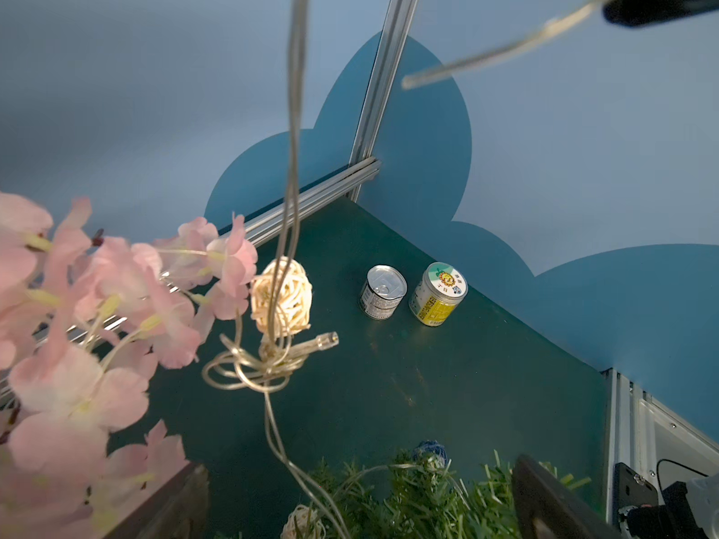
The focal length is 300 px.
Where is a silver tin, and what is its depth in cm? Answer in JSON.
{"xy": [383, 293], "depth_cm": 53.7}
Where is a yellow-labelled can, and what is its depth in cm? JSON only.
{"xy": [438, 295], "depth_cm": 55.3}
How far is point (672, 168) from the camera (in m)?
0.46
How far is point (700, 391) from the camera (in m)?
0.59
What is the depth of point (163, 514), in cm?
7.1
